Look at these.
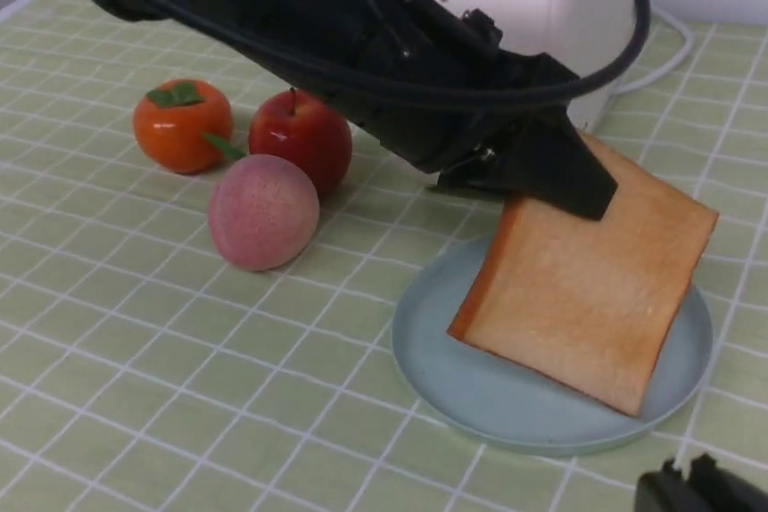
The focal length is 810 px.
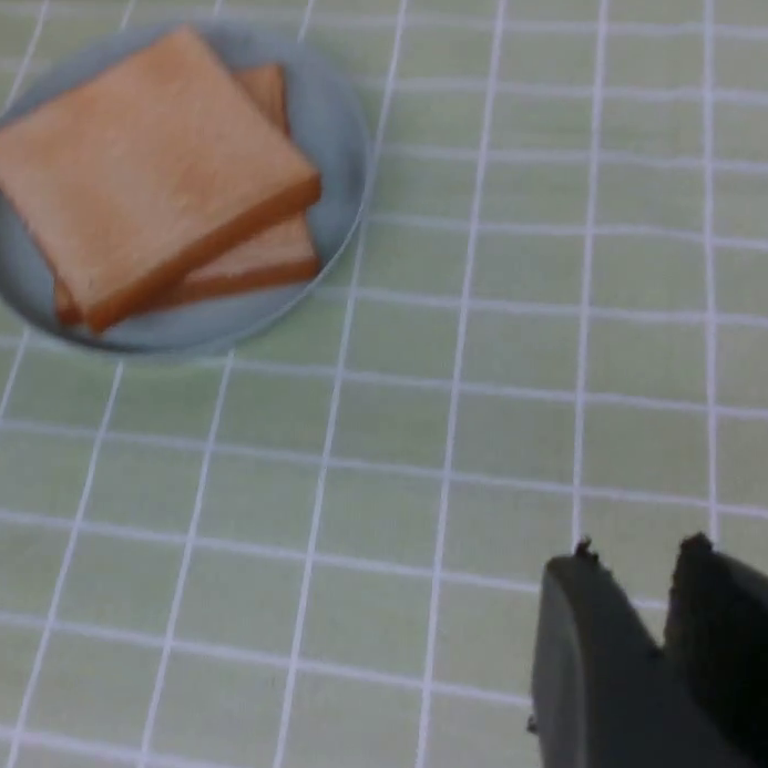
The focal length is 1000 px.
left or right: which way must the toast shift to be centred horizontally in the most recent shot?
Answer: Right.
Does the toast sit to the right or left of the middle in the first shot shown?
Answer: Right.
